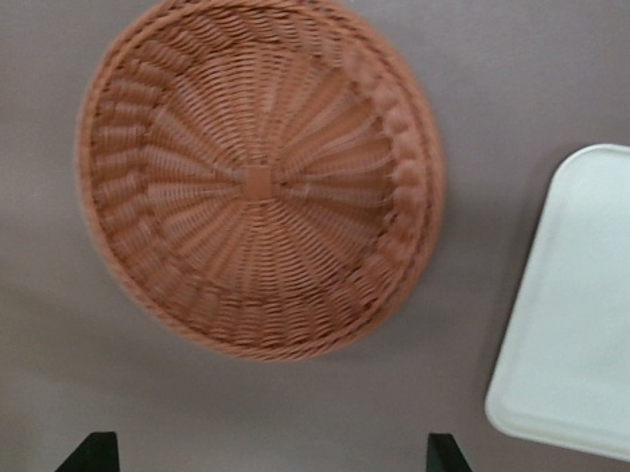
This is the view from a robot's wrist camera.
- Point to any tray, then give the depth in mm.
- (622,305), 429 mm
- Range to the empty basket located at (260,170)? Roughly is fine.
- It's roughly 440 mm from the lens.
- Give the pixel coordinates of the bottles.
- I can't tell, because I don't see any bottles.
